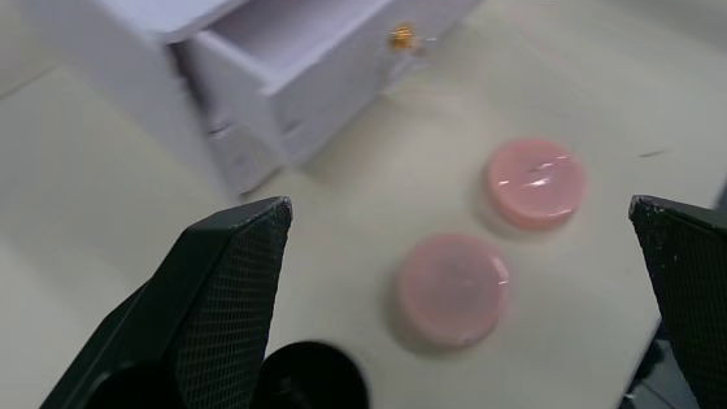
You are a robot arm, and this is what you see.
- Does the pink compact at pixel 455,275 stretch wider than 2 centimetres?
- Yes.
- What distance separates the pink compact at pixel 455,275 from the camera? [cm] Tell me briefly.
- Measured from the camera, the pink compact at pixel 455,275 is 24.2 centimetres away.
